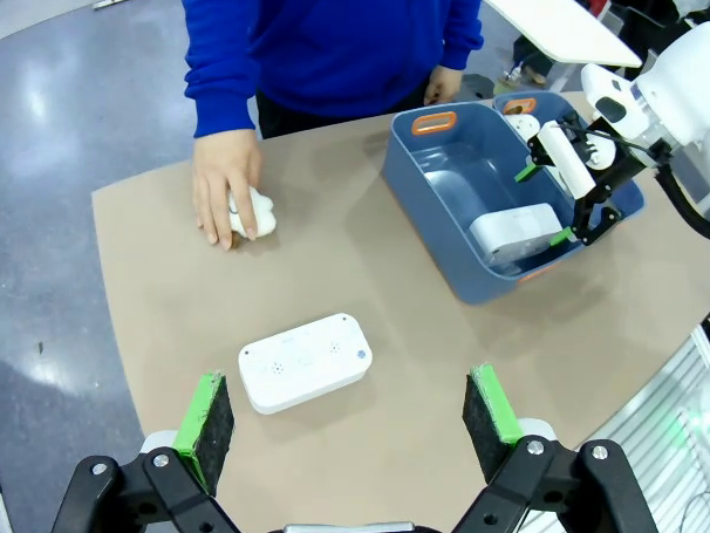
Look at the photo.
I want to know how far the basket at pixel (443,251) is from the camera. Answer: The camera is 53.8 centimeters from the basket at pixel (443,251).
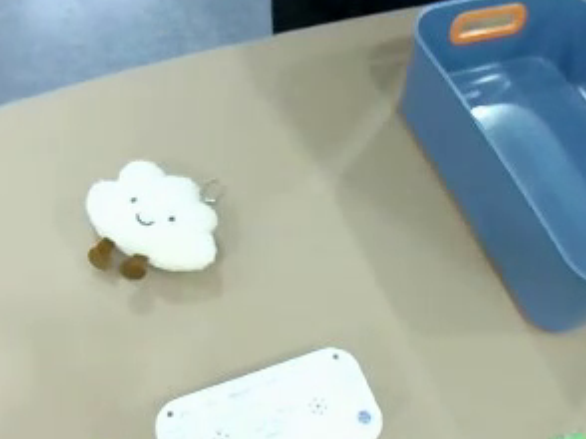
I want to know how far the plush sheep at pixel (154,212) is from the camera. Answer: The camera is 50.7 centimeters from the plush sheep at pixel (154,212).
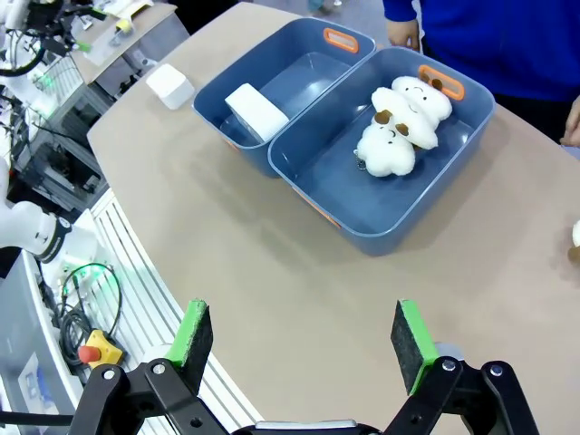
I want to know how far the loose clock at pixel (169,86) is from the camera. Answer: The camera is 63.6 centimeters from the loose clock at pixel (169,86).
